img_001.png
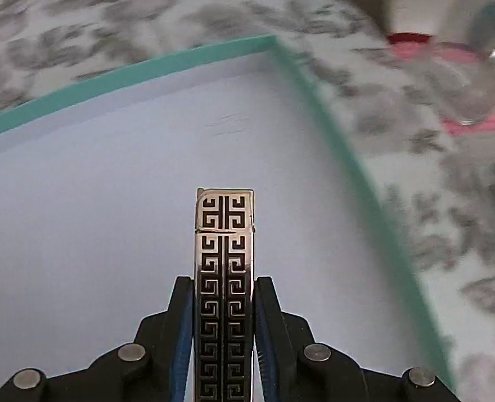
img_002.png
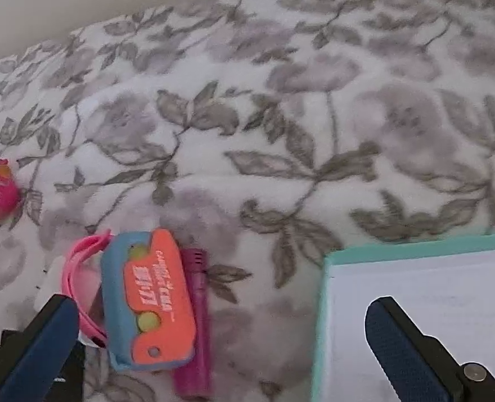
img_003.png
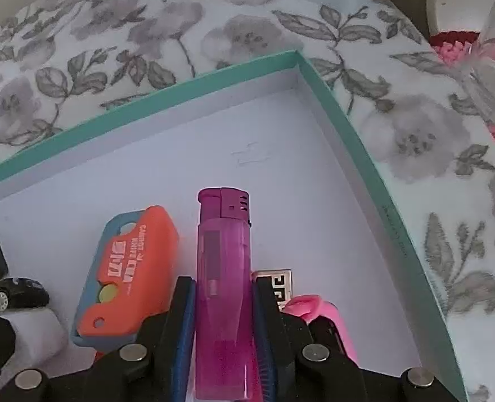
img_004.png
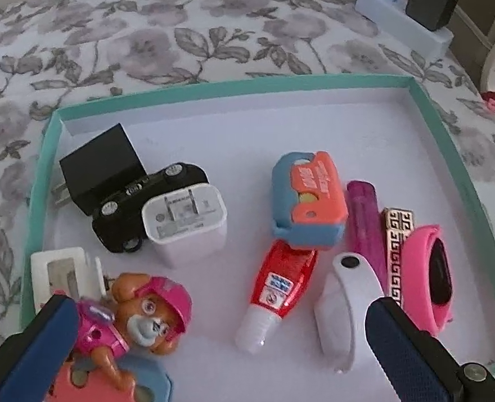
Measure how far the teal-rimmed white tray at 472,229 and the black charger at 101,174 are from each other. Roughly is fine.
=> Around 25 centimeters.
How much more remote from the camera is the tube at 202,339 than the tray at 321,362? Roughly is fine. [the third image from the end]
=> Around 3 centimeters.
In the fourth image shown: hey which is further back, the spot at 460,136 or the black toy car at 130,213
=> The spot at 460,136.
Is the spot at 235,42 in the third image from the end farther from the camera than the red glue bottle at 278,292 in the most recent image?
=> Yes.
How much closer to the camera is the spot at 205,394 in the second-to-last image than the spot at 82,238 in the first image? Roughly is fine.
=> 7 centimeters.
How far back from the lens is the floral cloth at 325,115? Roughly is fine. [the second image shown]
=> Around 22 centimeters.
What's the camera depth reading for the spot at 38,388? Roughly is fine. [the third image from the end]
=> Around 7 centimeters.
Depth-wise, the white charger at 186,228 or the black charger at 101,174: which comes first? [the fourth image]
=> The white charger.
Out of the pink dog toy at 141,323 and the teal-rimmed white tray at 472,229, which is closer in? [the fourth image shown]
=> The pink dog toy.
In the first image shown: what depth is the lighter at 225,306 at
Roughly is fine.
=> Around 11 centimeters.
